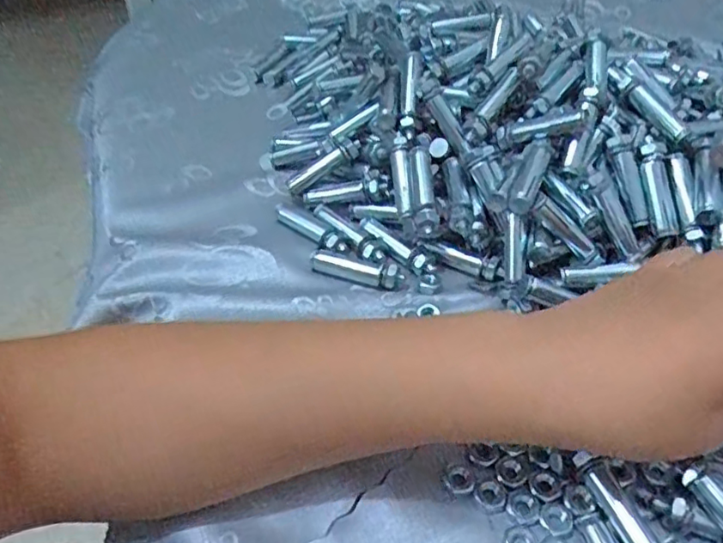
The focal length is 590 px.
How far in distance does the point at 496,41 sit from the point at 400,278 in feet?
0.532

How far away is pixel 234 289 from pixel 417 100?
154mm

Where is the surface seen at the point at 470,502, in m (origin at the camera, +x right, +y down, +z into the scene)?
(0.046, 0.098, 0.250)

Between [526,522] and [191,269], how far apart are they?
21.6cm

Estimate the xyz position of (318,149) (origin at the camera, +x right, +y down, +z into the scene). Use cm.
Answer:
(-2.7, -7.7, 37.4)

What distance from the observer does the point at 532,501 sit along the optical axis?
0.249 metres

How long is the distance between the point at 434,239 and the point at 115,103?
265mm

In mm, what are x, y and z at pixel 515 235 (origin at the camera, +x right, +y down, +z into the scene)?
(82, -19, 315)

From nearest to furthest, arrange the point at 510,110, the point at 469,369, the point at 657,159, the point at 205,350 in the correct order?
the point at 469,369, the point at 205,350, the point at 657,159, the point at 510,110

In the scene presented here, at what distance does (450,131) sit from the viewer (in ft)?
1.151

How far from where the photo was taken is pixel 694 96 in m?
0.358

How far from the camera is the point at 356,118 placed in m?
0.378

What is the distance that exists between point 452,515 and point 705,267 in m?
0.145

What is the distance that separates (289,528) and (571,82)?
29.0cm

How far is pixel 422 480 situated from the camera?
0.842 feet

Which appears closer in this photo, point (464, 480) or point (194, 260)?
point (464, 480)

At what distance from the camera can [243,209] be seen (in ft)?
1.217

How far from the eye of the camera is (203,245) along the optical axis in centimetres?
34.7

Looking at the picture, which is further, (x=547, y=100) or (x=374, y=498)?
(x=547, y=100)

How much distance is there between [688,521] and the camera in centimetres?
23.6

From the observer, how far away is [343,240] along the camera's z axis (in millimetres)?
342

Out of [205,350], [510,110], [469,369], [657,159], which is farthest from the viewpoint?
[510,110]
